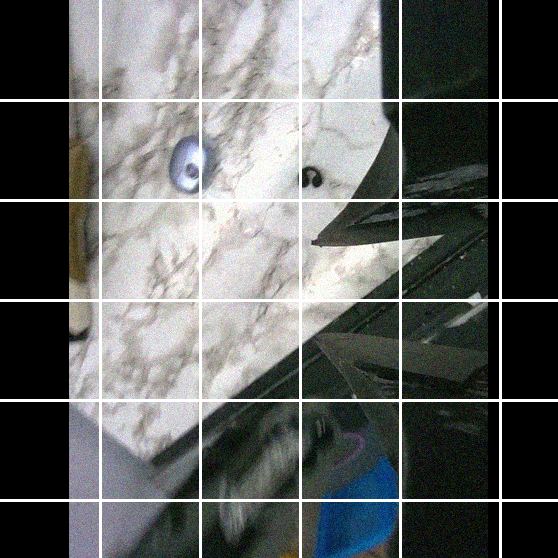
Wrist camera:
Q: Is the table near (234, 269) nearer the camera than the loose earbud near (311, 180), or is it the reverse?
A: the loose earbud
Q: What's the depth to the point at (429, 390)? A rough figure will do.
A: 76 millimetres
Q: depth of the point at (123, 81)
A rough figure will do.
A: 376 millimetres
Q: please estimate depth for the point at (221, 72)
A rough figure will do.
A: 352 millimetres
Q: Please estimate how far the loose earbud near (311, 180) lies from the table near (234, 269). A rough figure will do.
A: 151 millimetres
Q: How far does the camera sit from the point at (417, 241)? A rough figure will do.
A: 380 millimetres
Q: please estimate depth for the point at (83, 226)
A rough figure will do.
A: 420 millimetres
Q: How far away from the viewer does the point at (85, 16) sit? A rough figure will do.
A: 358 millimetres
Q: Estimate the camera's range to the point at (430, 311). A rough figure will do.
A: 411 millimetres
